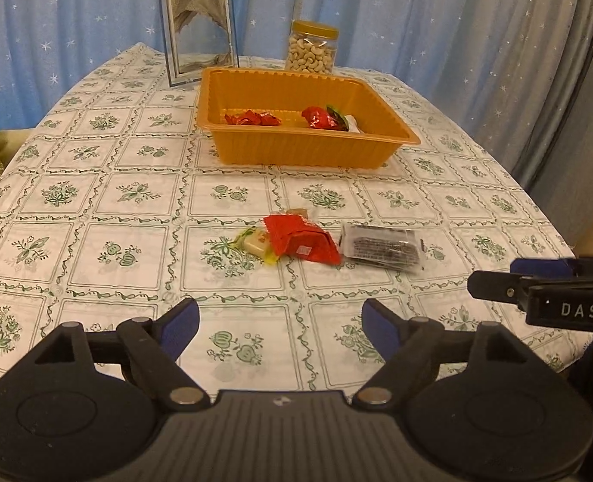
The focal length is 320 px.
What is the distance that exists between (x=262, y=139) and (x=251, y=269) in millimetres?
154

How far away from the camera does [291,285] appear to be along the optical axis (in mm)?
267

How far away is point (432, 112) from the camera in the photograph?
0.644 metres

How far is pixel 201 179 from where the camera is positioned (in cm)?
34.7

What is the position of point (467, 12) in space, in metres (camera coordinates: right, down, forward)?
(0.595, -0.757, 0.765)

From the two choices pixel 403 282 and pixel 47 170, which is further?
pixel 47 170

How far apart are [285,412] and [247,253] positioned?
23.2cm

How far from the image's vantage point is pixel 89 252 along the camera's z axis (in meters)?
0.247

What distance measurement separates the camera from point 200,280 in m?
0.254

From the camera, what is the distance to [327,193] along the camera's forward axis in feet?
1.202

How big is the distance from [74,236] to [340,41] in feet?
2.958

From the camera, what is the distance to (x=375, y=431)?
0.051m

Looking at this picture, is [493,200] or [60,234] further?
[493,200]

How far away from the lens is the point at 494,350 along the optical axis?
0.259 feet

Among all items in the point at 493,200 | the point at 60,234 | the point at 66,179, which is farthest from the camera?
the point at 493,200

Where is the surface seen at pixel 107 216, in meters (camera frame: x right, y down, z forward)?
(-0.187, -0.023, 0.281)

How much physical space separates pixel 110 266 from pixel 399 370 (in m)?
0.252

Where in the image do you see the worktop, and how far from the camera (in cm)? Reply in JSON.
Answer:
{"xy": [73, 193], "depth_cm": 29.3}
